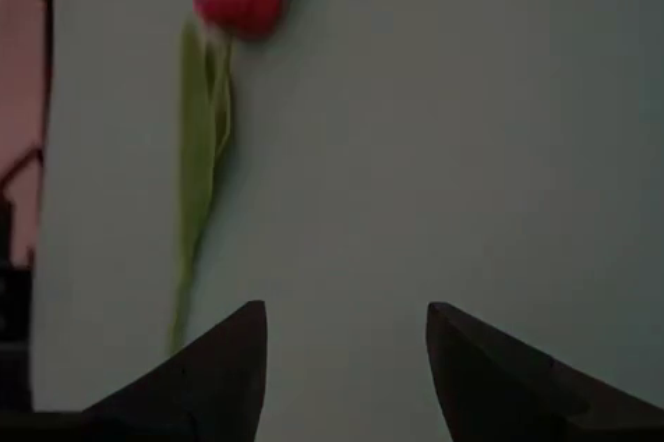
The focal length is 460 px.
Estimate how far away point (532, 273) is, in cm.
14.2
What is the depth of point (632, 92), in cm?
13.7
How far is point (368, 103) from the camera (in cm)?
17.8
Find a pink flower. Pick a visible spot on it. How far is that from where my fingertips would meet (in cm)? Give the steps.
Where the fingertips would meet: at (351, 319), depth ≈ 10.9 cm
Pink flower: at (243, 10), depth ≈ 19.2 cm
Ahead = object depth − fingertip depth = 19.2 − 10.9 = 8.3 cm
Right of the fingertips ≈ -3.8 cm
Down from the fingertips ≈ -11.7 cm
Total distance = √(ahead² + right² + down²) = √(8.3² + (-3.8)² + (-11.7)²) = 14.8 cm
